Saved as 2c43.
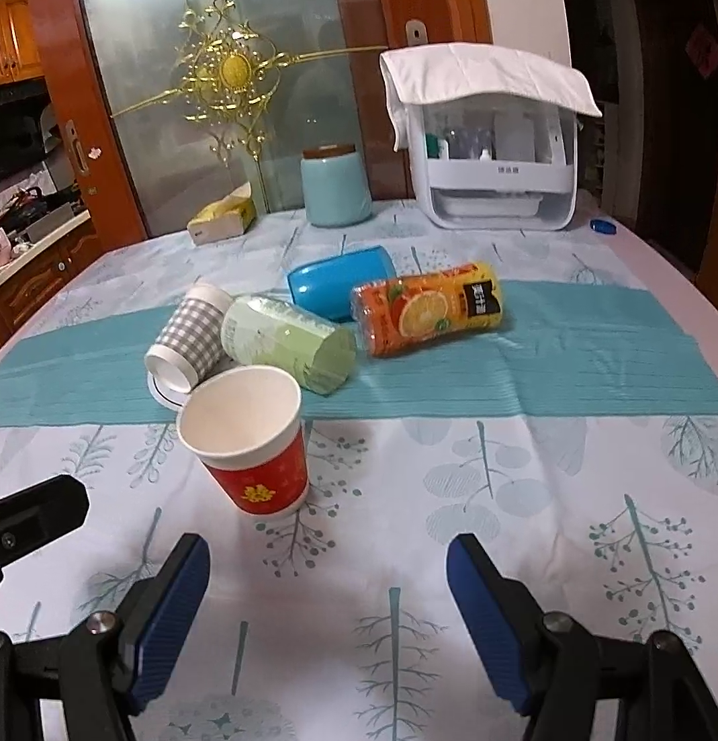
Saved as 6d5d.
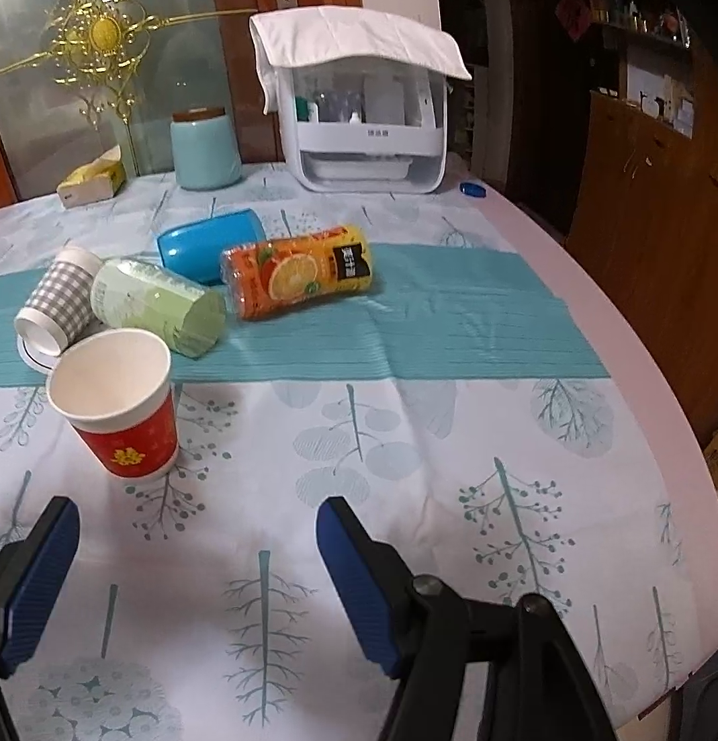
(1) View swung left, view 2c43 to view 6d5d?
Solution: No
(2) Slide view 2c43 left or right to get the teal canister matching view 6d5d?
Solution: Left
